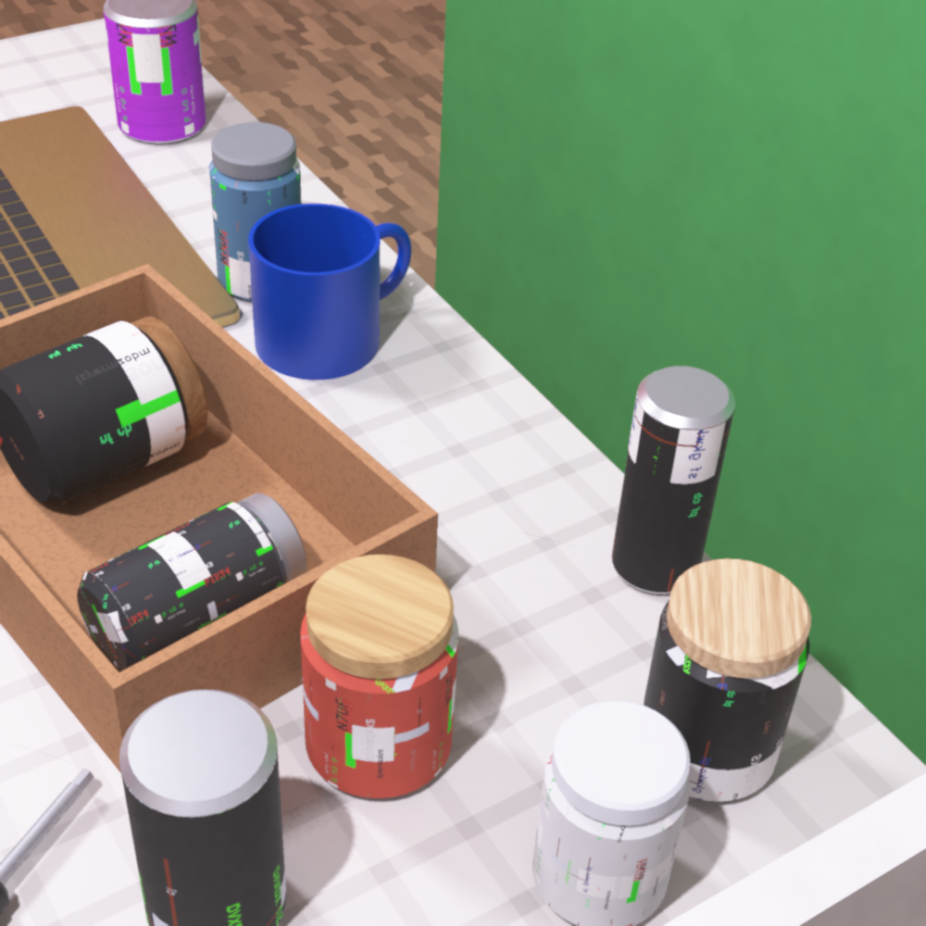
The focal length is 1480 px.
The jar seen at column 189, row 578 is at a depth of 782 mm.
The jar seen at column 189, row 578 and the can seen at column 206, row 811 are 201 mm apart.
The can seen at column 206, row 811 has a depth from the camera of 603 mm.
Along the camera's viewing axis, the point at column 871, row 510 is 1297 mm out.
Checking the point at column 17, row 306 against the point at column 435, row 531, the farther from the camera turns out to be the point at column 17, row 306.
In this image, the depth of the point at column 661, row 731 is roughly 669 mm.
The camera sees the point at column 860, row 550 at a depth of 1328 mm.
